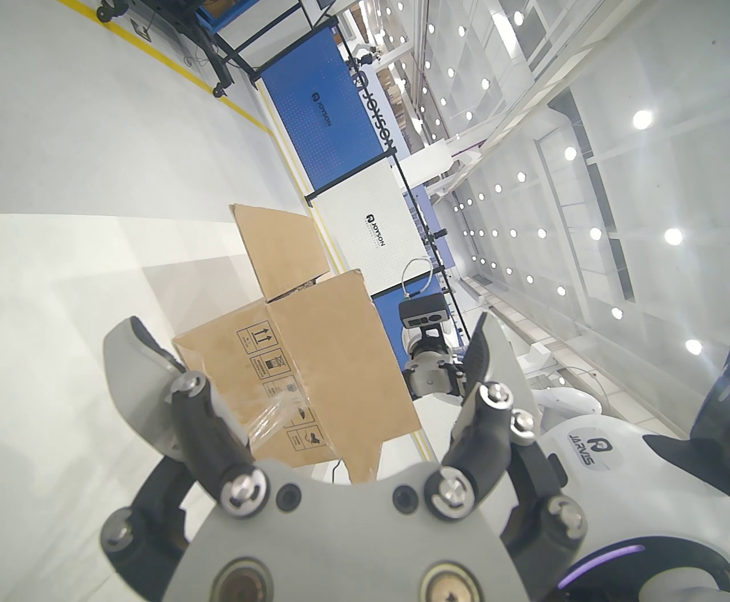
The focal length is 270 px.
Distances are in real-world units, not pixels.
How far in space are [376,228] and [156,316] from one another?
9.814 ft

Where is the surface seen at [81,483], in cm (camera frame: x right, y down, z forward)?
(-24.2, 16.1, 22.4)

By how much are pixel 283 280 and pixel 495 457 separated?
328mm

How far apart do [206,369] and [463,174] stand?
807.9 centimetres

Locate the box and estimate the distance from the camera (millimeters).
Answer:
[320,354], 339 millimeters

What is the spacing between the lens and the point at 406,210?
9.883 ft

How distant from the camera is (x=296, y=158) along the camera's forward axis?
3.15 metres

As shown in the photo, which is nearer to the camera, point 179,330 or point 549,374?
point 179,330

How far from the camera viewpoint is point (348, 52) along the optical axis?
2791mm

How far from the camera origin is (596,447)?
40.9 cm

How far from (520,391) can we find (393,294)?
3303mm

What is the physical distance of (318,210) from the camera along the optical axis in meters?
3.27

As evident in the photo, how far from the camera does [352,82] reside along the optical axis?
9.217 feet

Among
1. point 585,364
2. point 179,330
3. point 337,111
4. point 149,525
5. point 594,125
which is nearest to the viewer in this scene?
point 149,525

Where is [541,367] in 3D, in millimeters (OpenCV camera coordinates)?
(4241, 1363, 5876)

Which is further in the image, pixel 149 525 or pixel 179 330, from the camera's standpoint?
pixel 179 330

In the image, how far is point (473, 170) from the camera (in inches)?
283.72

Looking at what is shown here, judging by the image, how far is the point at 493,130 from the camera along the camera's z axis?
18.398 ft
